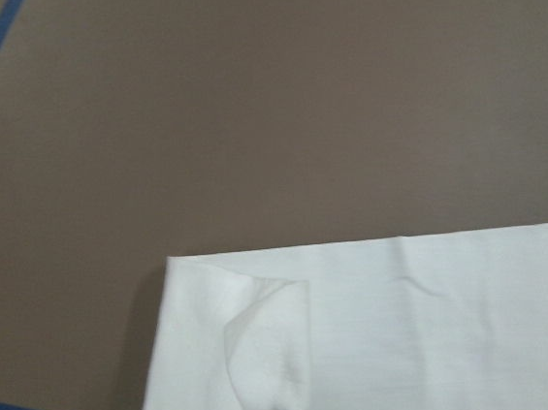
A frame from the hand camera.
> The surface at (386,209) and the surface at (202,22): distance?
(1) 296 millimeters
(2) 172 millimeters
2
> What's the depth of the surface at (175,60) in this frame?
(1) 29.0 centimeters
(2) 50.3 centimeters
1
